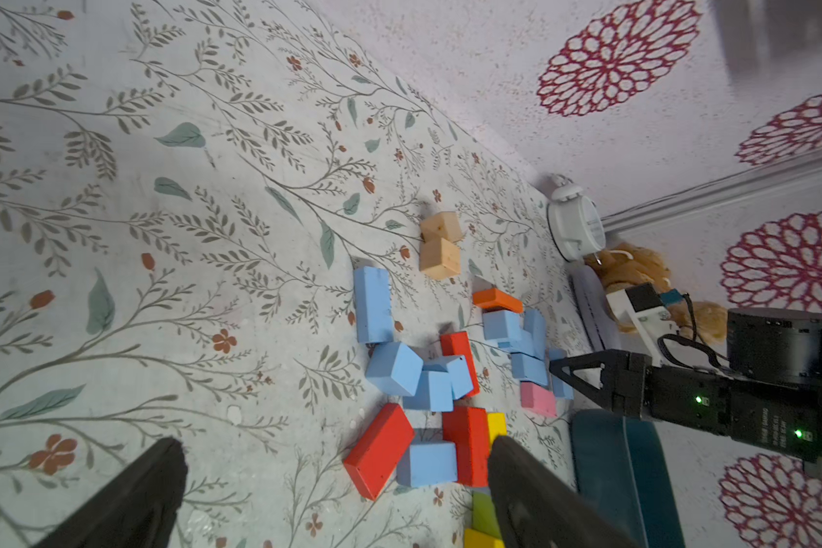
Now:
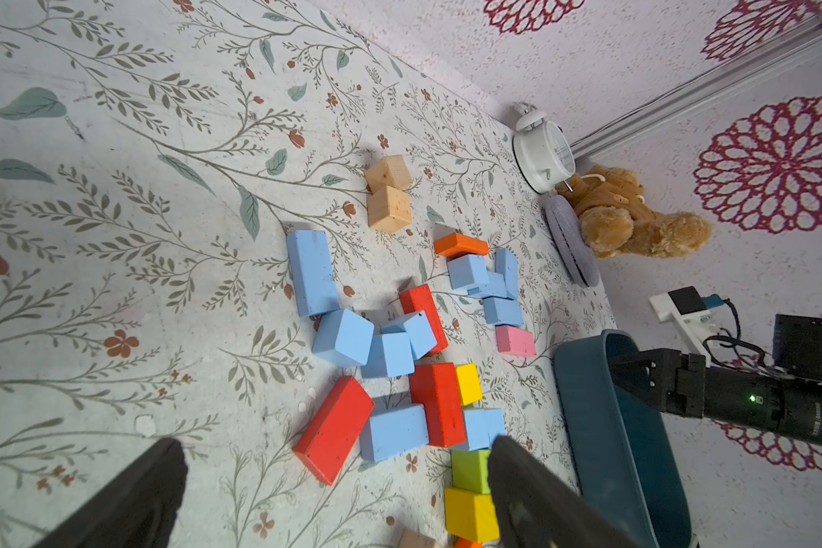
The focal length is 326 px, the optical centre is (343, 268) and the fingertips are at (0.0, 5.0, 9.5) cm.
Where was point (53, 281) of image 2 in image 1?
[183, 280]
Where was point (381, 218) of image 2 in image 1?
[432, 265]
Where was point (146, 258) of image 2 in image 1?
[249, 272]
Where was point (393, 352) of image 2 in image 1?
[436, 389]
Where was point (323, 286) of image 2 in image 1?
[382, 319]
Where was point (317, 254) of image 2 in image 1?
[379, 289]
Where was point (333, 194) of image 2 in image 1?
[393, 237]
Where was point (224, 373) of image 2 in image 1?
[296, 381]
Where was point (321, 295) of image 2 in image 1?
[380, 326]
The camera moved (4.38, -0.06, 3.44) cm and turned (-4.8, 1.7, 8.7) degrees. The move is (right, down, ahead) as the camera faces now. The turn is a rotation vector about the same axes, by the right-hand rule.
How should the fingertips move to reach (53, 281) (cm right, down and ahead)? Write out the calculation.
In image 1: (183, 280)
Lens distortion: small
Without the rotation = (183, 280) rotated by (4.8, -1.7, -8.7) degrees = (173, 278)
Parallax in x = 173 - 53 = 120 px
Pixels from centre = 173 - 343 = -170 px
Depth = (focal length * move right - pixels from centre * move ahead) / parallax = (326 * 4.38 - (-170) * 3.44) / 120 = (1427.88 - (-584.8)) / 120 = 2012.68 / 120 = 16.8 cm
Right of the camera = (x - centre x) * depth / focal length = (53 - 343) * 16.8 / 326 = -14.9 cm
Down from the camera = (y - centre y) * depth / focal length = (281 - 268) * 16.8 / 326 = 0.7 cm
Offset = (right, down, depth) - fingertips = (-14.9, 0.7, 16.8) - (0.0, 5.0, 9.5) = (-14.9, -4.3, 7.3) cm
Would closing now pinch that exact spot? no
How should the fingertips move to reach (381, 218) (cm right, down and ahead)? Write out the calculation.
In image 1: (432, 265)
Lens distortion: small
Without the rotation = (432, 265) rotated by (4.8, -1.7, -8.7) degrees = (419, 225)
Parallax in x = 419 - 381 = 38 px
Pixels from centre = 419 - 343 = 76 px
Depth = (focal length * move right - pixels from centre * move ahead) / parallax = (326 * 4.38 - 76 * 3.44) / 38 = (1427.88 - 261.44) / 38 = 1166.44 / 38 = 30.7 cm
Right of the camera ~ 3.6 cm
Down from the camera ~ -4.4 cm
Offset = (right, down, depth) - fingertips = (3.6, -4.4, 30.7) - (0.0, 5.0, 9.5) = (3.6, -9.4, 21.2) cm
Would closing now pinch that exact spot? no
